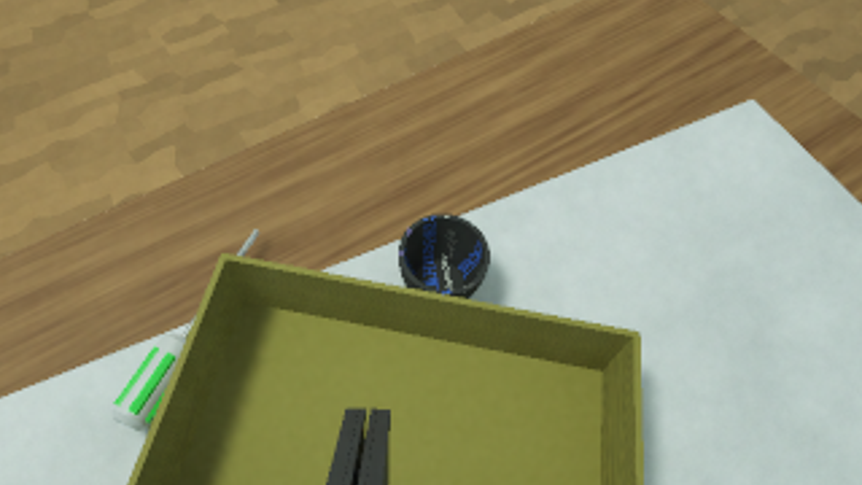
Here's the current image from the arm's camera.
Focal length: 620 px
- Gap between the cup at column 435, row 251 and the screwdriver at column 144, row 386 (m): 0.081
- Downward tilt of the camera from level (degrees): 60
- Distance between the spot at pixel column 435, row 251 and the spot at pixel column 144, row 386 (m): 0.158
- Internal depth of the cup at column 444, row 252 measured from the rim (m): 0.034
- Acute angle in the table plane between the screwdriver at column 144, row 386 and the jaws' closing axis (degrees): 68
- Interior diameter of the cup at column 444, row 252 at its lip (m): 0.041
